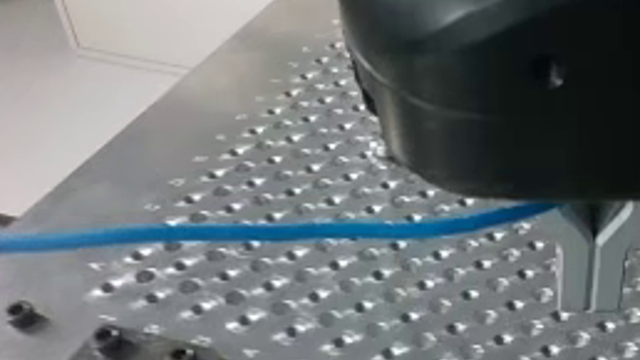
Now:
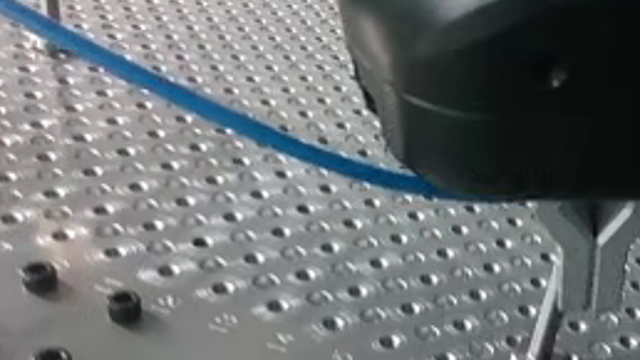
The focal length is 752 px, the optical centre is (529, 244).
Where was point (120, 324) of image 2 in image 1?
out of view
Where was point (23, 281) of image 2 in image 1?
out of view
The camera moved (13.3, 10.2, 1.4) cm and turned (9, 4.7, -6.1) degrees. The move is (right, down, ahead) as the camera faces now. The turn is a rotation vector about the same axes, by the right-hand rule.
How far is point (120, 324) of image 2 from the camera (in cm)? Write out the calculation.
In image 1: out of view, so can't triangulate
Depth: about 23.4 cm
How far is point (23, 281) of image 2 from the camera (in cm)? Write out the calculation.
In image 1: out of view, so can't triangulate
Depth: about 23.7 cm
